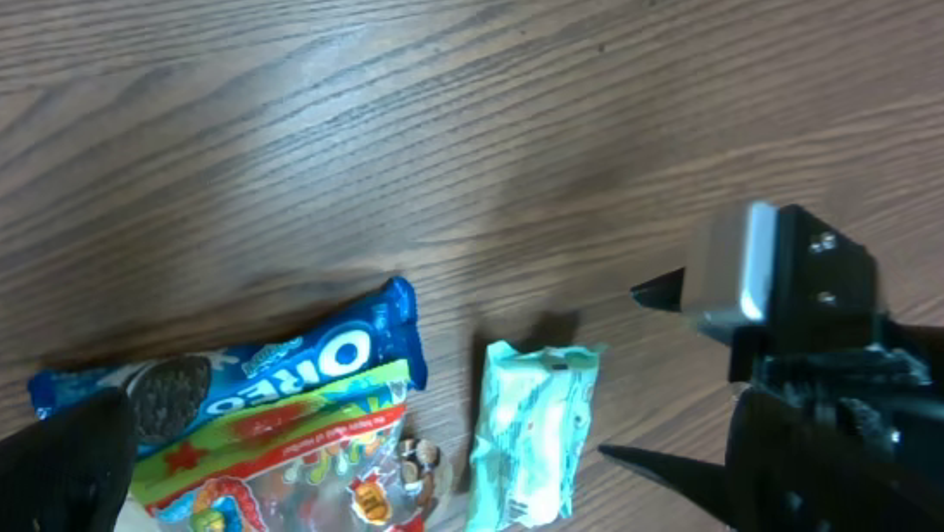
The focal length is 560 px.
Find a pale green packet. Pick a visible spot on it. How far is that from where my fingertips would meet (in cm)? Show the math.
Where the fingertips would meet: pixel (417, 421), depth ≈ 9.5 cm
Pale green packet: pixel (537, 384), depth ≈ 32.2 cm
Forward = object depth − fingertip depth = 32.2 − 9.5 = 22.7 cm
Right of the fingertips ≈ 6.7 cm
Down from the fingertips ≈ 5.9 cm
Distance = √(forward² + right² + down²) = √(22.7² + 6.7² + 5.9²) = 24.4 cm
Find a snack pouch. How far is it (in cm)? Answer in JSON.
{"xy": [197, 386], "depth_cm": 26.4}
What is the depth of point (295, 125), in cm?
29.7
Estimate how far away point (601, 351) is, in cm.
36.8
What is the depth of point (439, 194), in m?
0.325
